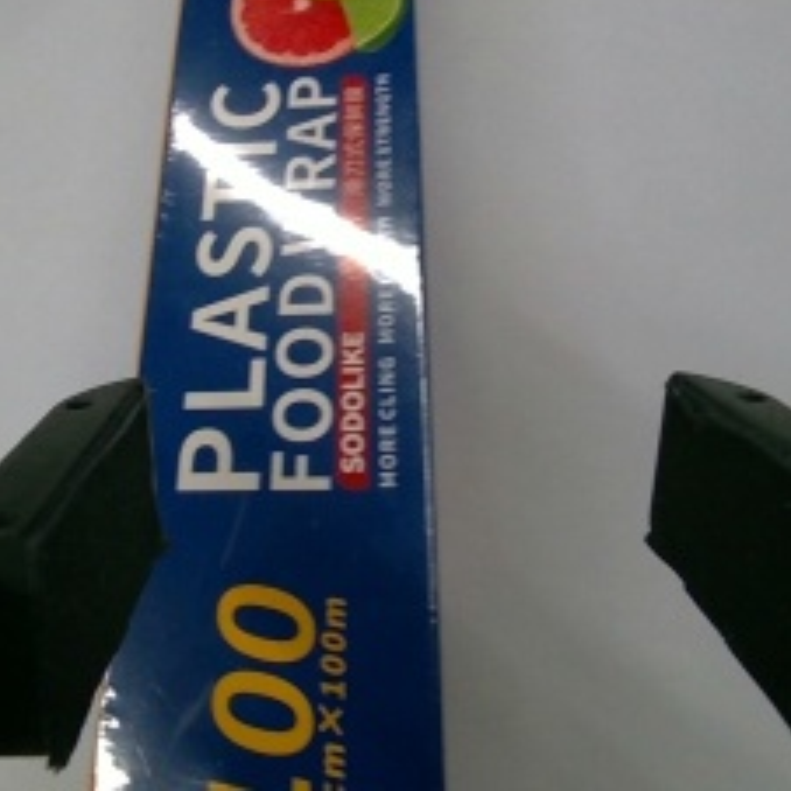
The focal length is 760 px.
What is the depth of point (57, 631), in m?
0.07
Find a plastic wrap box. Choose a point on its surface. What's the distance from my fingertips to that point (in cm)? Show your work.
Where the fingertips would meet: pixel (402, 415), depth ~ 11.2 cm
Plastic wrap box: pixel (292, 407), depth ~ 13.0 cm
Ahead = object depth - fingertip depth = 13.0 - 11.2 = 1.8 cm
Right of the fingertips ~ -1.7 cm
Down from the fingertips ~ 0.0 cm
Distance = sqrt(ahead**2 + right**2 + down**2) = sqrt(1.8**2 + (-1.7)**2 + 0.0**2) = 2.5 cm
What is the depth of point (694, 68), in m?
0.22
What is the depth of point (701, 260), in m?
0.20
